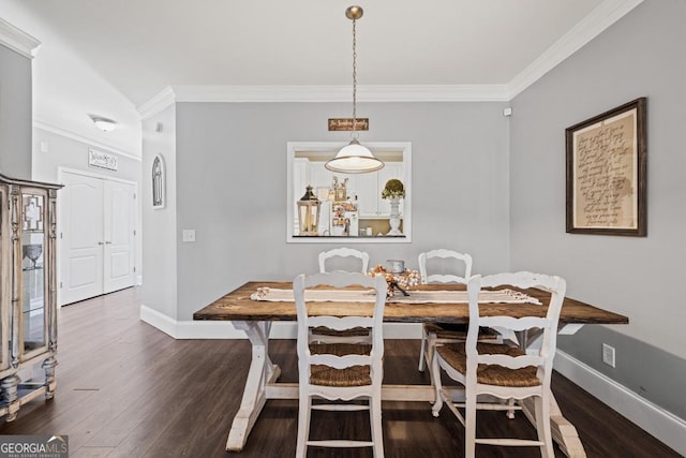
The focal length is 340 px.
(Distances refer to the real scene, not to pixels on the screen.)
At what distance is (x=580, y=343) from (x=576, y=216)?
95cm

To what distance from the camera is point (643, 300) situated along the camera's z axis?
6.50 feet

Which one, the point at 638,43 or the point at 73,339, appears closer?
the point at 638,43

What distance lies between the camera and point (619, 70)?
2145 millimetres

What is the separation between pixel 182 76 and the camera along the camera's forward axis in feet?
10.6

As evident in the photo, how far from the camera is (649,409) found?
1929 millimetres

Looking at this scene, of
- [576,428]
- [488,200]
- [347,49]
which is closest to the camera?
[576,428]

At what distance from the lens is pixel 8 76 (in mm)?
2404

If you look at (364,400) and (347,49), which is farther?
(347,49)

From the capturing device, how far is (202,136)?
3488 millimetres

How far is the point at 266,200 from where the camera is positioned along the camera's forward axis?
11.5 feet

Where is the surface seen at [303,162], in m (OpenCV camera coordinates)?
(-0.50, -0.86, 4.35)

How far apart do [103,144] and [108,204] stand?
99cm

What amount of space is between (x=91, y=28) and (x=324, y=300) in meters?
2.59

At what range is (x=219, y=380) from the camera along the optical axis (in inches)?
103

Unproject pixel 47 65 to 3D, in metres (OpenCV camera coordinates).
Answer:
(-2.68, -1.48, 3.06)

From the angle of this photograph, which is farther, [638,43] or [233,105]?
[233,105]

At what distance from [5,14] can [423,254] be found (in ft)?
11.6

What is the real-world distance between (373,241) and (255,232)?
4.05 feet

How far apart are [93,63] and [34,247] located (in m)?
1.74

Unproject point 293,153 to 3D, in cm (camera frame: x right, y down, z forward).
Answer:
(-52, -78, 351)

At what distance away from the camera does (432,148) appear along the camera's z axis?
11.4 ft

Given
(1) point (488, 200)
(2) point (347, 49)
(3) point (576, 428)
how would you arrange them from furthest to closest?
(1) point (488, 200)
(2) point (347, 49)
(3) point (576, 428)
